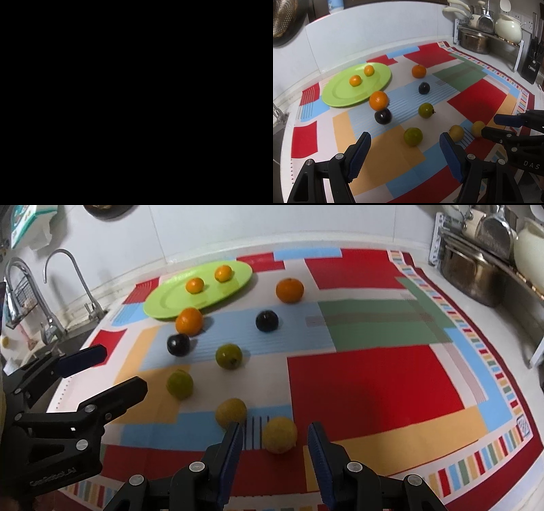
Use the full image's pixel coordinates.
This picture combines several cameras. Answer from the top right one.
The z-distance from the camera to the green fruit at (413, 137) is 16 centimeters.
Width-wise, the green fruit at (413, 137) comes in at 3 centimeters.
